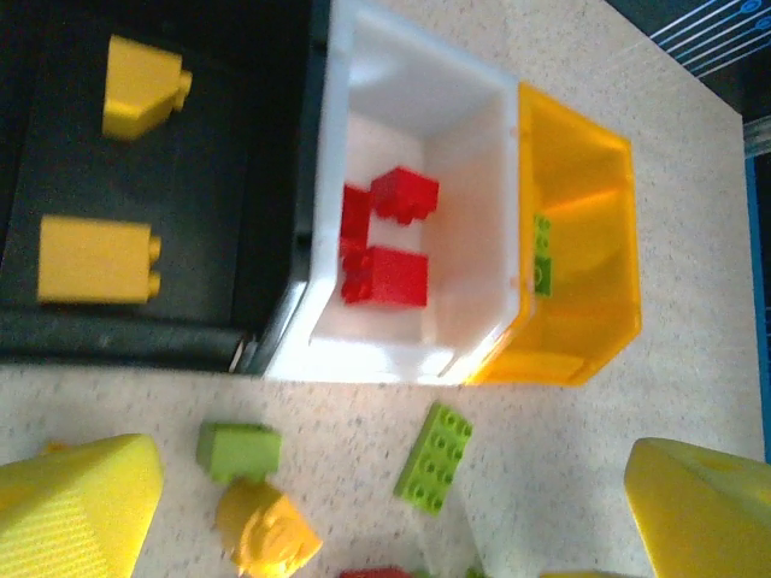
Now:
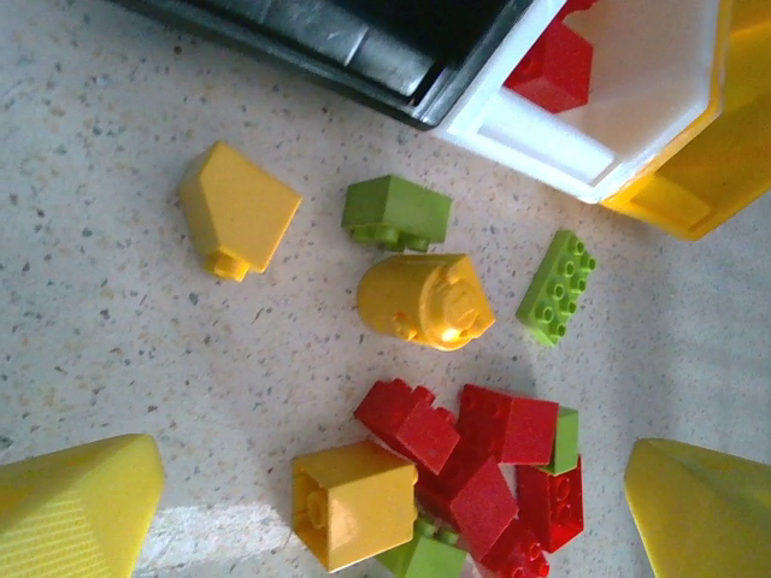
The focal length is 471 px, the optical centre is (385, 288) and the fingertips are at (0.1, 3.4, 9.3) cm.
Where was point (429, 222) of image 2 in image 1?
[259, 459]
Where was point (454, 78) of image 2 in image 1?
[258, 347]
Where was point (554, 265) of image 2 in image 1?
[427, 441]
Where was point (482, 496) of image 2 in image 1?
out of view
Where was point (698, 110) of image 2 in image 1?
[512, 314]
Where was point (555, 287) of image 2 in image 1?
[427, 463]
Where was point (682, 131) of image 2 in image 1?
[506, 329]
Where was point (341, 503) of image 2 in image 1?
out of view
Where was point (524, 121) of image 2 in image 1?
[348, 348]
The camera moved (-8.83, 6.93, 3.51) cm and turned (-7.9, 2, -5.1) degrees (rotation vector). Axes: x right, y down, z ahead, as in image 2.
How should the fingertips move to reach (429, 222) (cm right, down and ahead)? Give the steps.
Match in image 1: (259, 459)
Lens distortion: small
Corrected for the turn = (259, 459) rotated by (7.9, -2, 5.1) degrees = (235, 378)
Shift in x = 235 - 429 = -194 px
Pixels from centre = 235 - 385 = -150 px
Depth = (focal length * move right - pixels from centre * move ahead) / shift = (471 * (-8.83) - (-150) * 3.51) / (-194) = (-4158.93 - (-526.5)) / (-194) = -3632.43 / (-194) = 18.7 cm
Right of the camera = (x - centre x) * depth / focal length = (429 - 385) * 18.7 / 471 = 1.7 cm
Down from the camera = (y - centre y) * depth / focal length = (222 - 288) * 18.7 / 471 = -2.6 cm
From the fingertips = (right, down, depth) - fingertips = (1.7, -2.6, 18.7) - (0.1, 3.4, 9.3) = (1.6, -6.0, 9.4) cm
Between the fingers? no
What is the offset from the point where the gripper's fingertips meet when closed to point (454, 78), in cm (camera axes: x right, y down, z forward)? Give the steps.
Match in image 1: (258, 347)
Lens distortion: small
Corrected for the turn = (258, 347) rotated by (7.9, -2, 5.1) degrees = (239, 270)
Shift in x = 239 - 454 = -215 px
Pixels from centre = 239 - 385 = -146 px
Depth = (focal length * move right - pixels from centre * move ahead) / shift = (471 * (-8.83) - (-146) * 3.51) / (-215) = (-4158.93 - (-512.46)) / (-215) = -3646.47 / (-215) = 17.0 cm
Right of the camera = (x - centre x) * depth / focal length = (454 - 385) * 17.0 / 471 = 2.5 cm
Down from the camera = (y - centre y) * depth / focal length = (78 - 288) * 17.0 / 471 = -7.6 cm
From the fingertips = (right, down, depth) - fingertips = (2.5, -7.6, 17.0) - (0.1, 3.4, 9.3) = (2.4, -11.0, 7.7) cm
Between the fingers? no
